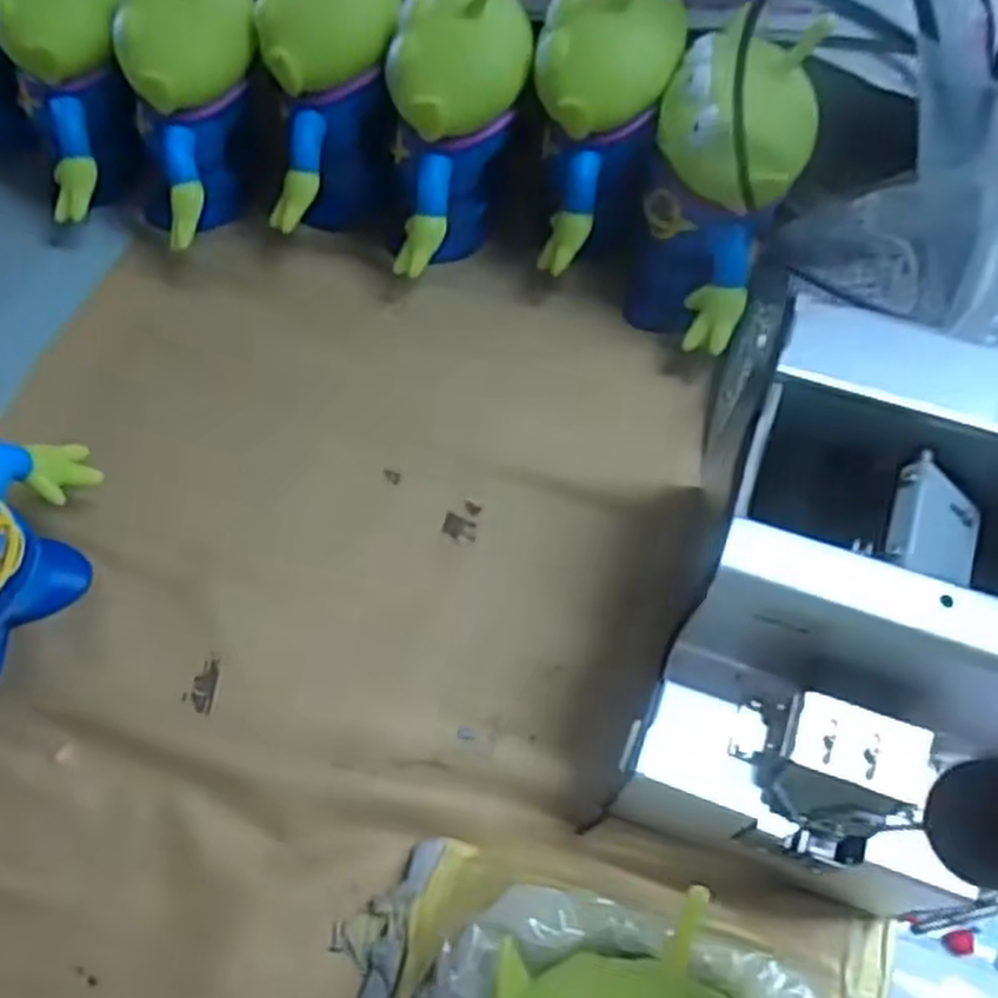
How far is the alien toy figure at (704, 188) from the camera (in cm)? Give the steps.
Opposite edges: (746, 8), (682, 352)
Real size ≈ 18.2 cm
Size in the image = √((746 − 682)² + (352 − 8)²) = 350 px
Focal length ≈ 890 px
Distance from the camera = focal length × real size ÷ size in the image = 890 × 18.2 ÷ 350 = 46.3 cm
